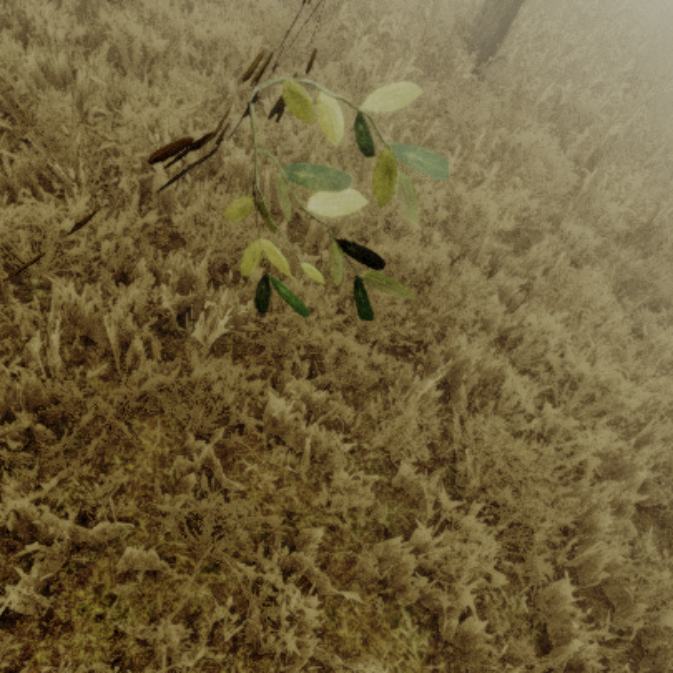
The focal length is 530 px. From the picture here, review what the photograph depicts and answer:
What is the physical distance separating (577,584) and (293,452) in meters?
1.99

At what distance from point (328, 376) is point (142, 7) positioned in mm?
4379

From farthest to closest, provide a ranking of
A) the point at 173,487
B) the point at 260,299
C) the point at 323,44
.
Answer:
the point at 323,44 → the point at 173,487 → the point at 260,299

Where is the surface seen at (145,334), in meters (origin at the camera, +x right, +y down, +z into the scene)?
(-1.09, -0.01, 3.16)

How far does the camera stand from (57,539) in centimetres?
256

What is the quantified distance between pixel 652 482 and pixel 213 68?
16.1ft

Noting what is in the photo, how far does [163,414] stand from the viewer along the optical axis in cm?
315

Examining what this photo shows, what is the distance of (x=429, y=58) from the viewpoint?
6365 millimetres

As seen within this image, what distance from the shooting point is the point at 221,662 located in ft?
8.25

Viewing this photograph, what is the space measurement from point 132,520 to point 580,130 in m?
6.01

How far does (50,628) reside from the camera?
95.2 inches

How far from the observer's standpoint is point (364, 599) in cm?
286

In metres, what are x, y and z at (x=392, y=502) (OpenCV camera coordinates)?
(0.36, 1.02, 3.24)

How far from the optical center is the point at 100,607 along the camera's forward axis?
251 cm

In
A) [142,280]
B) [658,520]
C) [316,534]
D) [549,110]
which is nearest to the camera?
[316,534]

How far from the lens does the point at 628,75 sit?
733cm

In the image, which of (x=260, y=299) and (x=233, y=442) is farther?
(x=233, y=442)

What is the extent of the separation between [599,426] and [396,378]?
139 cm

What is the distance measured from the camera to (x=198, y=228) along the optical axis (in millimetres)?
3564

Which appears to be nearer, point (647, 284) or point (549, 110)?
point (647, 284)

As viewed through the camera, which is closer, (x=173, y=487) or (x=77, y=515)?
(x=77, y=515)

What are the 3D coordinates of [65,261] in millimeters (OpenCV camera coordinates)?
(-1725, -479, 3560)

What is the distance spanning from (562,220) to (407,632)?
439 centimetres
